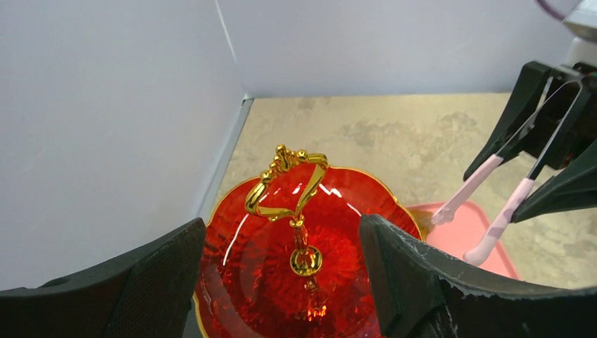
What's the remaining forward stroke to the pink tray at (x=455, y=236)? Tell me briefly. To be level with the pink tray at (x=455, y=236), the gripper must still advance 6.8in.
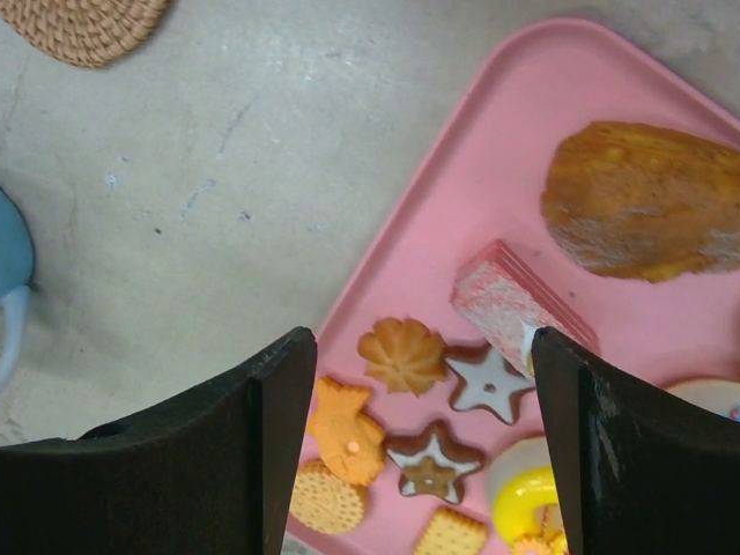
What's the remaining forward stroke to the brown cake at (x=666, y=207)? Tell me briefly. To be level with the brown cake at (x=666, y=207), the gripper must still advance 2.2in.
